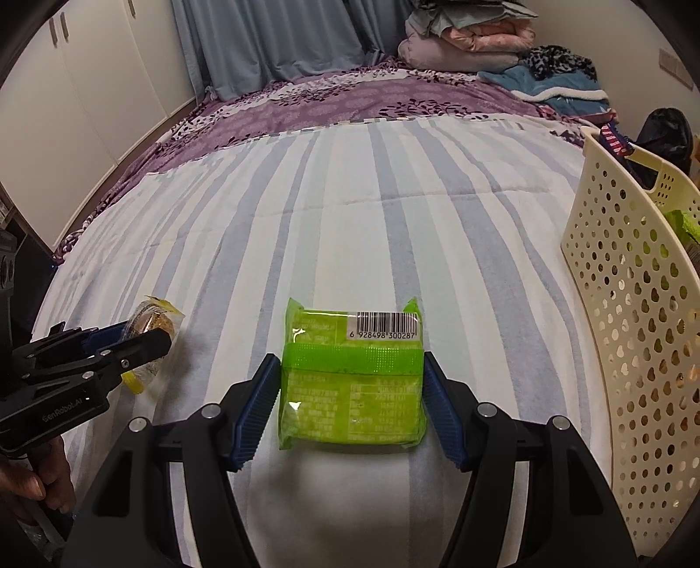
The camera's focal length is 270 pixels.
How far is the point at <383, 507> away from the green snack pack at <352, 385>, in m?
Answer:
Approximately 0.074 m.
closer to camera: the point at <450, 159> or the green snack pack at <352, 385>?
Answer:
The closer one is the green snack pack at <352, 385>.
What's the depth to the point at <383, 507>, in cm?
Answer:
Roughly 10.1 cm.
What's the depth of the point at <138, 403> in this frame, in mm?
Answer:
About 155 mm.
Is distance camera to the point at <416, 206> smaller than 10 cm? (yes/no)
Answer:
no
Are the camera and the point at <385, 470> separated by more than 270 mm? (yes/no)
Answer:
no
